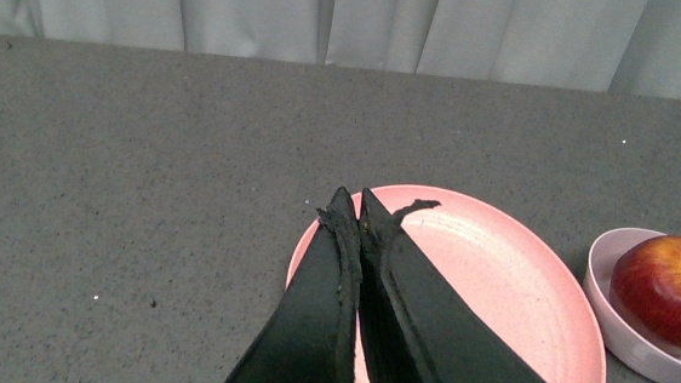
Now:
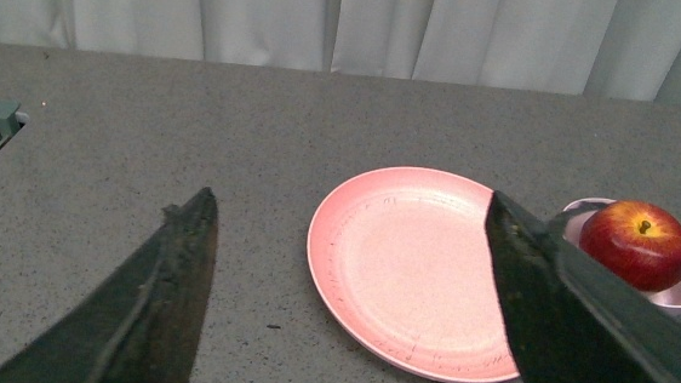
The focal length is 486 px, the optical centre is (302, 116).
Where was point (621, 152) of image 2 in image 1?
[652, 161]
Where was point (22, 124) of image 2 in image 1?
out of view
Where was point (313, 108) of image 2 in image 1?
[303, 108]
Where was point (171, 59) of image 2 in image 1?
[148, 50]
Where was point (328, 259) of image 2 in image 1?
hidden
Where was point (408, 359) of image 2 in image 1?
out of view
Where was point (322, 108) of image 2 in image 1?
[314, 108]
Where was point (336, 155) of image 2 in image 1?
[327, 166]
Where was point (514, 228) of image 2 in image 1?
on the gripper
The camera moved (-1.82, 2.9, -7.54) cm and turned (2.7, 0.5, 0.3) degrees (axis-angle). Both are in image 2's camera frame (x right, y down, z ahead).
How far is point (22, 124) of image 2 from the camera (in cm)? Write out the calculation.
Match in image 1: out of view, so can't triangulate
Depth by eye ≈ 62.6 cm
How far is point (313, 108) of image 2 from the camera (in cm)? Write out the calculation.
Match in image 1: (303, 108)
Lens distortion: small
Corrected for the turn = (303, 108) rotated by (-2.7, -0.5, -0.3) degrees = (299, 131)
Shift in y = 131 - 108 = 23 px
Pixels from centre = 131 - 116 = 15 px
Depth = (focal length × move down - pixels from centre × move ahead) / shift = (486 × 2.9 - 15 × (-7.54)) / 23 = (1409.4 - (-113.1)) / 23 = 1522.5 / 23 = 66.2 cm
